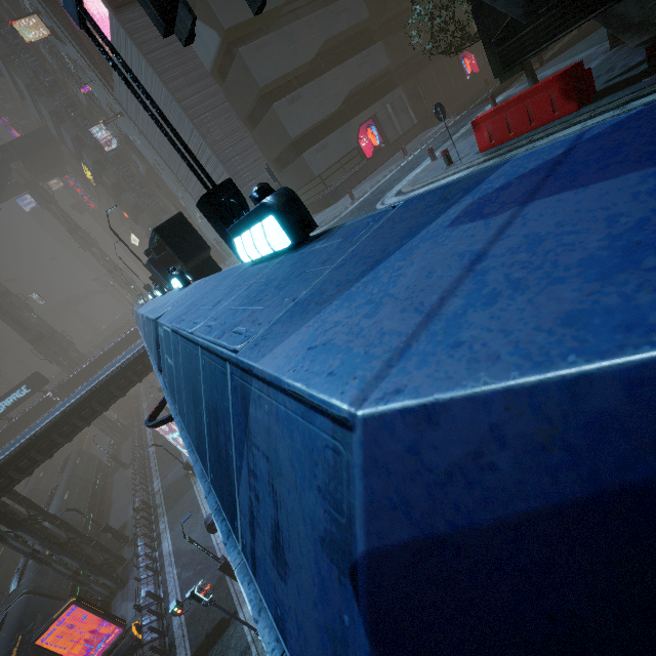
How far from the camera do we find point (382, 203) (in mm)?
12641

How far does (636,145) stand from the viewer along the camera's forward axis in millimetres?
780

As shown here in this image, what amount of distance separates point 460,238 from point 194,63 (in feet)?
87.4

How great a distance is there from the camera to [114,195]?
45.3 metres

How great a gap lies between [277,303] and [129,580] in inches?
1241

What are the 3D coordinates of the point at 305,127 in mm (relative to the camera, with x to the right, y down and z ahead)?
(-1348, -12257, 20062)

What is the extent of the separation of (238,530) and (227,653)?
66.5 ft

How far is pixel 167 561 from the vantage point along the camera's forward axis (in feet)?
74.3

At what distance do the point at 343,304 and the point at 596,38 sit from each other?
20.7m

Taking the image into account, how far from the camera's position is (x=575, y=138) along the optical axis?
1.03 m

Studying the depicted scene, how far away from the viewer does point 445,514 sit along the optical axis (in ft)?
1.75

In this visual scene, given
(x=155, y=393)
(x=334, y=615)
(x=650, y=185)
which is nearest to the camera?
(x=650, y=185)

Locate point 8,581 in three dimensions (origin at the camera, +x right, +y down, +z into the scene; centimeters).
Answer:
(-2764, 2196, 2839)

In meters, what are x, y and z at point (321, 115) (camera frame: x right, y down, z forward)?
(-0.42, -13.32, 20.55)

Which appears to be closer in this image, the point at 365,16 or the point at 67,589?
the point at 365,16

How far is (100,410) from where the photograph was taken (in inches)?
846

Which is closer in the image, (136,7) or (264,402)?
(264,402)

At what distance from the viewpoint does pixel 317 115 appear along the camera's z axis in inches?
803

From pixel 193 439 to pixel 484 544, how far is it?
248 centimetres

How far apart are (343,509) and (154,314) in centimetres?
689

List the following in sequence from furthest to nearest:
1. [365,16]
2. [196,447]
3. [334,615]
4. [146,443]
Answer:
[146,443] → [365,16] → [196,447] → [334,615]

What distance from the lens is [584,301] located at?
0.50 m

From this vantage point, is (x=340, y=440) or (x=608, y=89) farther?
(x=608, y=89)
